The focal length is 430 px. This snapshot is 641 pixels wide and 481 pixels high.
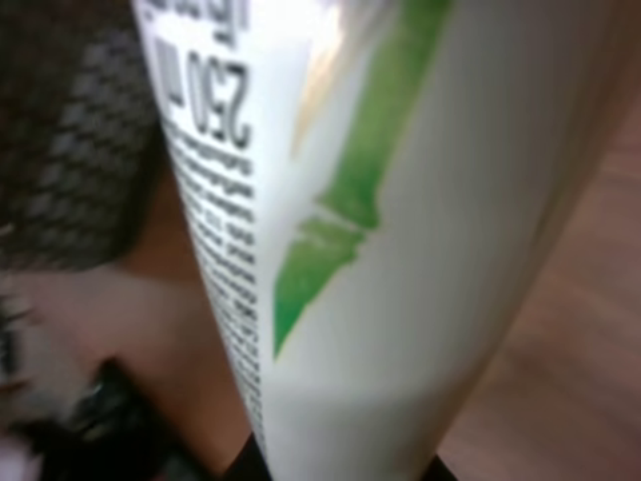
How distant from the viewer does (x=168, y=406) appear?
54.6cm

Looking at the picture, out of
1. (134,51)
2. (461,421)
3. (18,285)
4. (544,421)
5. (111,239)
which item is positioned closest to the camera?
(544,421)

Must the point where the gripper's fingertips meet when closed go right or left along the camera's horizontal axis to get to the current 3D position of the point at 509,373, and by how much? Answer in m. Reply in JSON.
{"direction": "right", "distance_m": 0.156}

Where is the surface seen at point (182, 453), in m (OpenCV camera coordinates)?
(-0.159, 0.246, 0.509)

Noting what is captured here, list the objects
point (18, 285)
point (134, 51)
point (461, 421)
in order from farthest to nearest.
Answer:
point (18, 285), point (134, 51), point (461, 421)

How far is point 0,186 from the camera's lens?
469 millimetres

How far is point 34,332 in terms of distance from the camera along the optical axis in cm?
73.2

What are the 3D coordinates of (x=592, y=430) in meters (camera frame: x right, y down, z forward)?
(0.211, 0.148, 0.322)

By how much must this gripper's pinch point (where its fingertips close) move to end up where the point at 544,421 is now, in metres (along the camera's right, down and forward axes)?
(0.176, 0.113, 0.245)

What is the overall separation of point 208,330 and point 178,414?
0.11 meters

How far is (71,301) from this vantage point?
2.271 feet

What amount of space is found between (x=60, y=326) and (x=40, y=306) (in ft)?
0.23

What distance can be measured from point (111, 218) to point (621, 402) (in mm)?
600

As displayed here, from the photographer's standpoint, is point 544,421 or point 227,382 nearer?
point 544,421

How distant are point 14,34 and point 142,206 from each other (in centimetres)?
25.3

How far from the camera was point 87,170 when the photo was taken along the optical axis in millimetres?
545

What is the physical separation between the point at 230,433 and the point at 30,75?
436 mm

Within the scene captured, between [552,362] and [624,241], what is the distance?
11.5 cm

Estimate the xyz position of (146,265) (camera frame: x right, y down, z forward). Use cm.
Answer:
(-24.1, 3.4, 61.8)

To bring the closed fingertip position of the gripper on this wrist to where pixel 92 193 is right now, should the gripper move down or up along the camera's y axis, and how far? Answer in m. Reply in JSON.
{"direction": "up", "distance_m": 0.094}

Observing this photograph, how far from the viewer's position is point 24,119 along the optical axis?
1.539 feet

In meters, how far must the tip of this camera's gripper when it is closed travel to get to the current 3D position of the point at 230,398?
0.45

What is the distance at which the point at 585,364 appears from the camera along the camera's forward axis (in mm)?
332

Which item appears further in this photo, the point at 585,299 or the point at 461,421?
the point at 461,421

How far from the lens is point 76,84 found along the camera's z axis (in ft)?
1.65

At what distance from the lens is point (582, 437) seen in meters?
0.32

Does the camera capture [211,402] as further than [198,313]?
No
